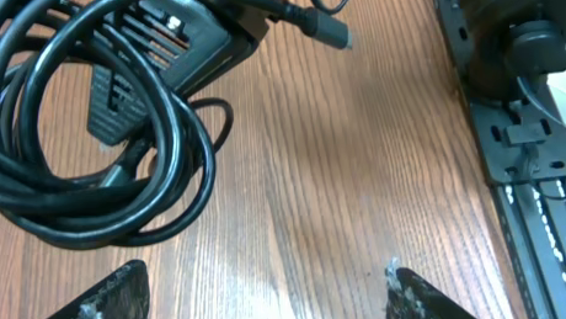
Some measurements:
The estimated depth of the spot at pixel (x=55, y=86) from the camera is 51.0 centimetres.
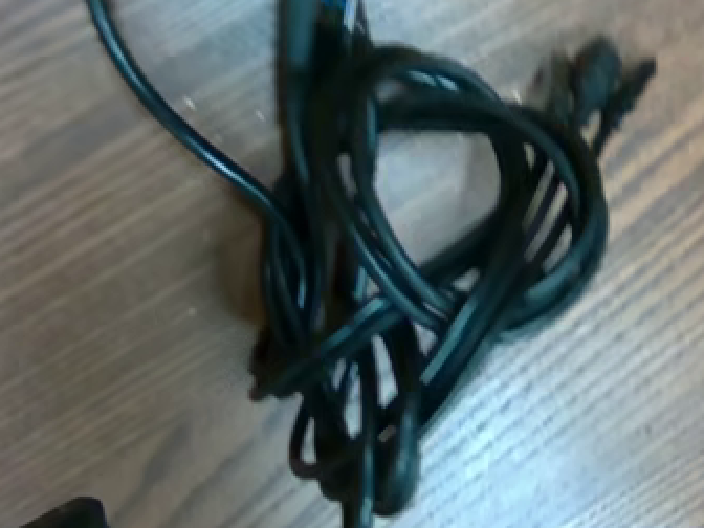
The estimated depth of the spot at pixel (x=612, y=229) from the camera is 22.5 centimetres.
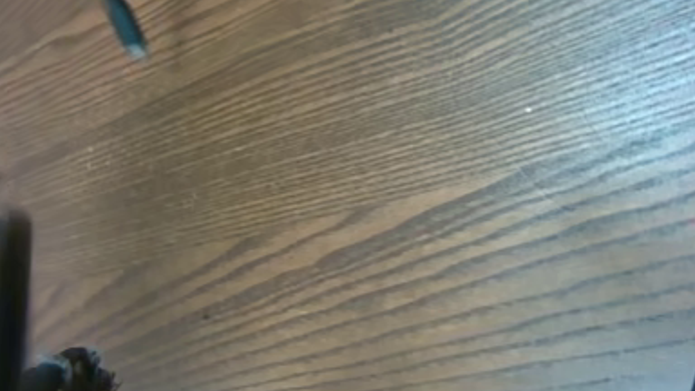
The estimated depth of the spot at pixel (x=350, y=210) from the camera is 27.7 centimetres.
